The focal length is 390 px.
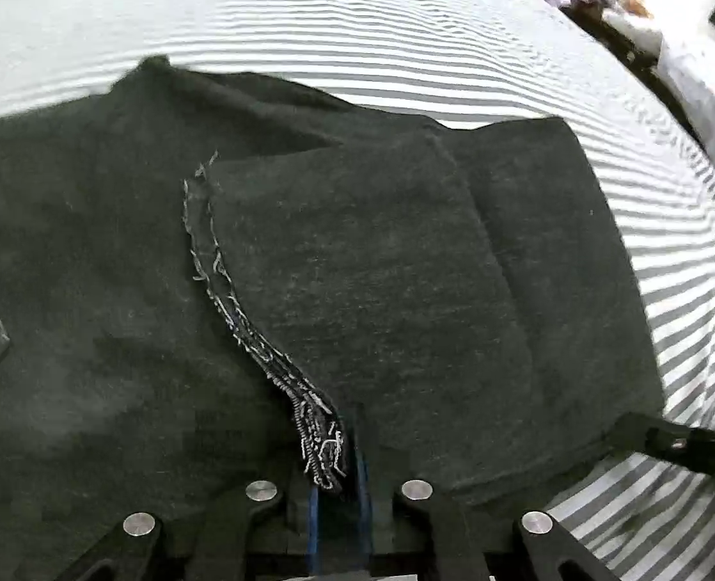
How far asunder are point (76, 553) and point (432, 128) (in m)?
0.272

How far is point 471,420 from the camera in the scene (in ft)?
0.459

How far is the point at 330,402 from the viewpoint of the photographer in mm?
124

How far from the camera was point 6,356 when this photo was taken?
10.1cm

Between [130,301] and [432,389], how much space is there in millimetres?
117

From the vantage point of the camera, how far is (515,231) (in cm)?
19.4

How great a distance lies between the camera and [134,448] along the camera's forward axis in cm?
10.5

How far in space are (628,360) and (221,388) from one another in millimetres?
205

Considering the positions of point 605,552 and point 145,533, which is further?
point 605,552

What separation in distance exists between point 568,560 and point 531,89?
39.6 cm

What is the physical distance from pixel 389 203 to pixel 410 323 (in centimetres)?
5.9

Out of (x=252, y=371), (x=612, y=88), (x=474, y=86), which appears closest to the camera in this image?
(x=252, y=371)

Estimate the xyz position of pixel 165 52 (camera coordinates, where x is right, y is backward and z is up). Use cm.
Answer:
(-13.4, -22.1, 17.4)

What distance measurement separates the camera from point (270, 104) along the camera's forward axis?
19.8 centimetres

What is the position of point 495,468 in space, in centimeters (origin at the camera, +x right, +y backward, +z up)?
(5.4, -13.4, -6.7)

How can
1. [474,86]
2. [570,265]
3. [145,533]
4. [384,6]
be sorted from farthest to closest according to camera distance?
1. [384,6]
2. [474,86]
3. [570,265]
4. [145,533]

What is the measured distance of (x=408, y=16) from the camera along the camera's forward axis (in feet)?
1.153

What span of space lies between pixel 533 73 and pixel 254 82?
1.070 feet

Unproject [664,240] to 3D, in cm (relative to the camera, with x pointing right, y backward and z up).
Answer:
(27.2, -26.8, 4.7)

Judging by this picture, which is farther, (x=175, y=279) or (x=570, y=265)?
(x=570, y=265)

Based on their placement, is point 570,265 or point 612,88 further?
point 612,88

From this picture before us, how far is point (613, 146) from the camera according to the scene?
12.97 inches

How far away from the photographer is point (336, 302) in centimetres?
14.6
